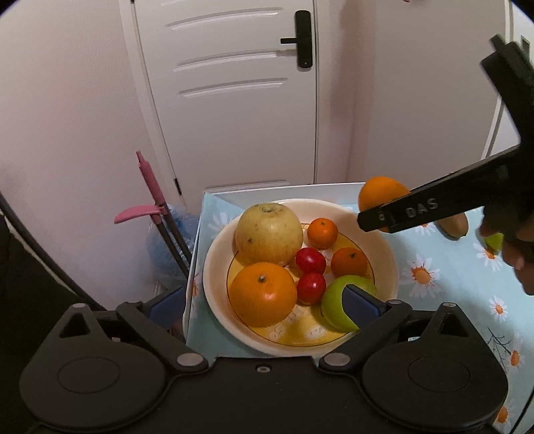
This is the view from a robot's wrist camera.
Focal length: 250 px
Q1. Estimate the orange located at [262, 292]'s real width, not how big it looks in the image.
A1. Best guess: 0.060 meters.

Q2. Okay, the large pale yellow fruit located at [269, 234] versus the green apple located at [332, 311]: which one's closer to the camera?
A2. That's the green apple.

